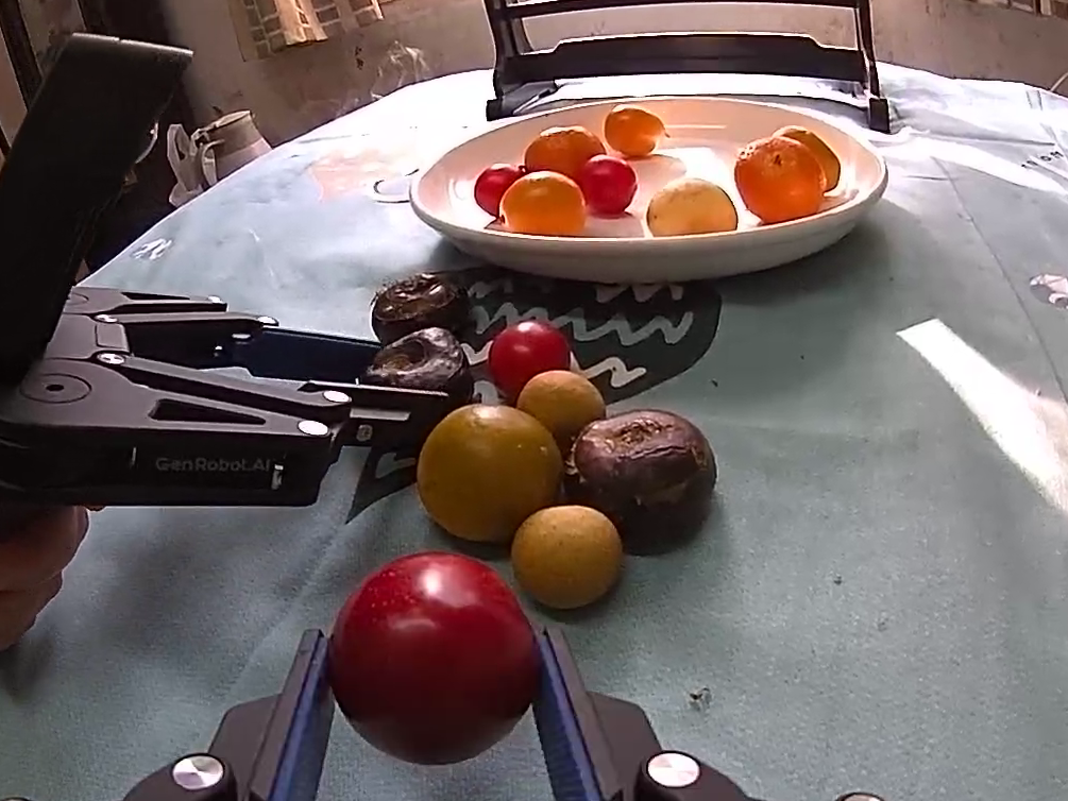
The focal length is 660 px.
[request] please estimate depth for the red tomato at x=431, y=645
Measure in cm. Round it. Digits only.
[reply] 10
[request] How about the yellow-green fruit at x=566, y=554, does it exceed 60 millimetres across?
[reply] No
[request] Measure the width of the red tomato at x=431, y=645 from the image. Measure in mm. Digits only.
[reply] 35
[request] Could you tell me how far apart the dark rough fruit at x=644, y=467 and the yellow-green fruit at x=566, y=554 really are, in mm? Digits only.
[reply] 32
